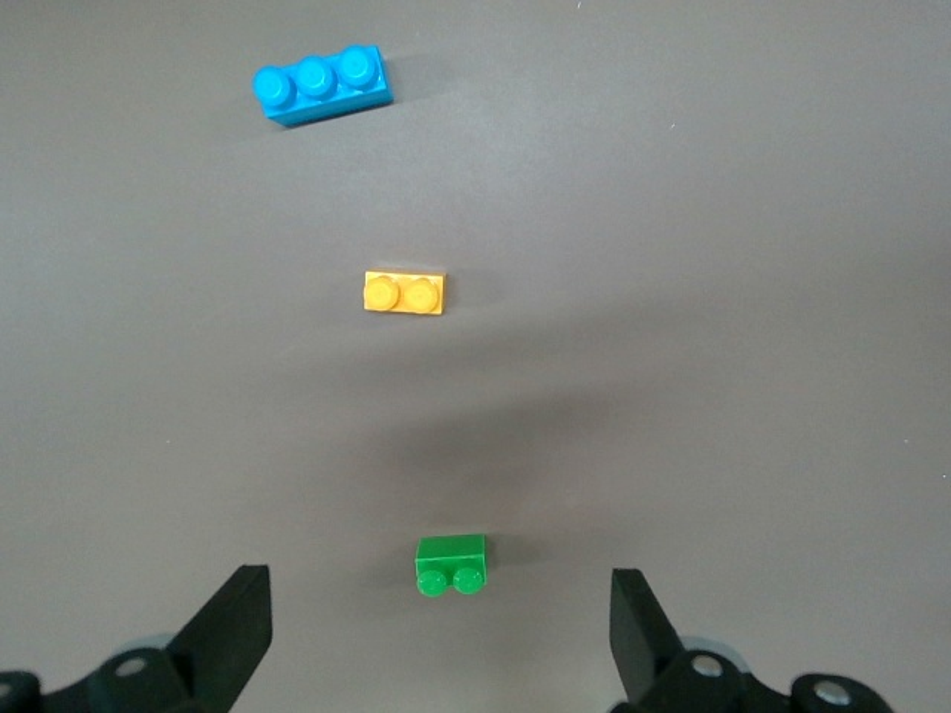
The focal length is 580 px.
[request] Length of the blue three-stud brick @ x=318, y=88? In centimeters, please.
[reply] 9.1 cm
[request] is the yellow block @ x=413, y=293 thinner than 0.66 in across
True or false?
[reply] False
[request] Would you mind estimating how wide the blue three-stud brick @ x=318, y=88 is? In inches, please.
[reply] 1.8 in
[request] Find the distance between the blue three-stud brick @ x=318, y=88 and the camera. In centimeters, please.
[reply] 41.1 cm
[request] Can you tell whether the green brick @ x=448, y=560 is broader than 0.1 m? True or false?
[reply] False
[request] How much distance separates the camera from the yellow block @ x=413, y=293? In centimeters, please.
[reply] 45.9 cm
